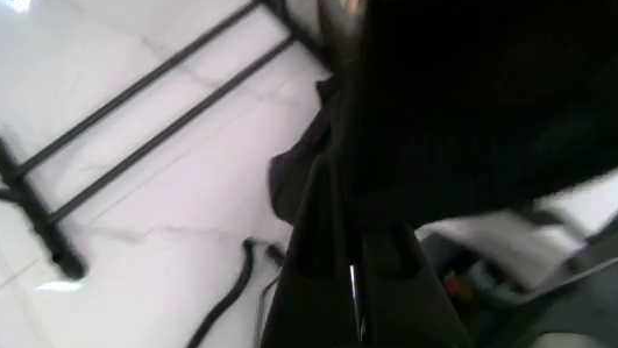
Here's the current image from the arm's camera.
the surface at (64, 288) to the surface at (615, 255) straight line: 89.8 centimeters.
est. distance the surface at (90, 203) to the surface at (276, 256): 48.2 centimeters.
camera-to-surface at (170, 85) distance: 90.0 centimeters.
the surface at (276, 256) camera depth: 59.8 centimeters.
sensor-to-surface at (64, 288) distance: 77.2 centimeters.
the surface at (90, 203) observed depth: 81.7 centimeters.
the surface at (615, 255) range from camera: 28.2 centimeters.
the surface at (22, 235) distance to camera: 79.8 centimeters.
